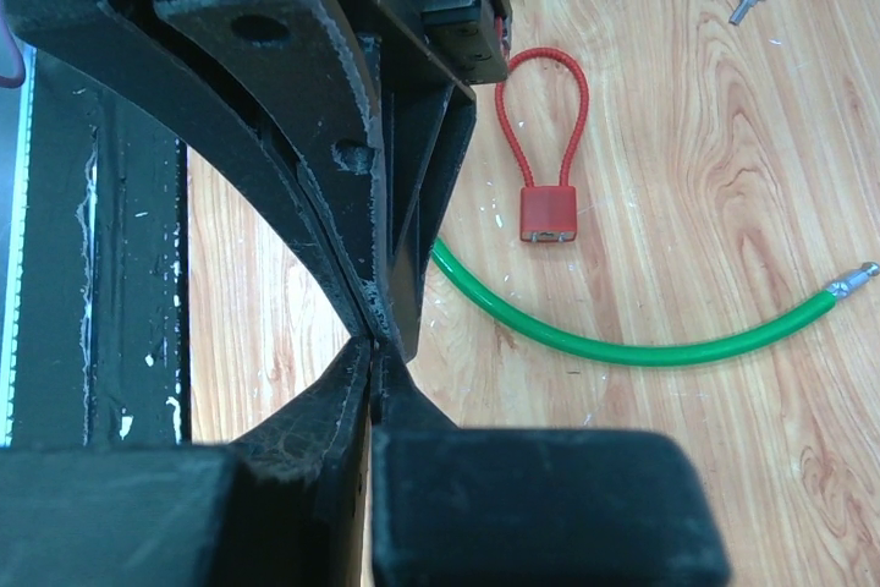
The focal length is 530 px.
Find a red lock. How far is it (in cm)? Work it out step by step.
Position in the image: (549, 201)
Opposite edges: (521, 214), (576, 214)
Size in pixels = 576 - 521 = 55 px
Actual size: about 3.3 cm
Distance = focal length * actual size / size in pixels = 530 * 3.3 / 55 = 31.8 cm
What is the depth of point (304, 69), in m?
0.08
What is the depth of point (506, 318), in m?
0.32
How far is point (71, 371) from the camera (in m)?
0.35
